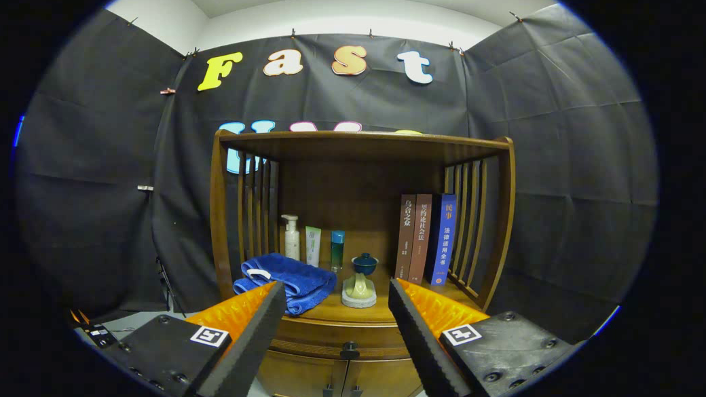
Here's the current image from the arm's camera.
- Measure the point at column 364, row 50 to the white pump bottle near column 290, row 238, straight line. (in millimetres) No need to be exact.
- 1334 mm
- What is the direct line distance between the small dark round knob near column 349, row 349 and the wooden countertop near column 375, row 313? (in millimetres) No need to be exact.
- 102 mm
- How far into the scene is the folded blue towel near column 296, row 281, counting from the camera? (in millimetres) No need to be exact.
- 410 mm
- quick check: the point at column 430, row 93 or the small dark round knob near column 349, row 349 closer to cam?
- the small dark round knob near column 349, row 349
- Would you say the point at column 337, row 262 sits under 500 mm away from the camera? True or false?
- false
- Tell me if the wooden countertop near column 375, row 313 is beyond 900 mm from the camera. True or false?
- false
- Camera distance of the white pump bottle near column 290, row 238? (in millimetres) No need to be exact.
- 608 mm
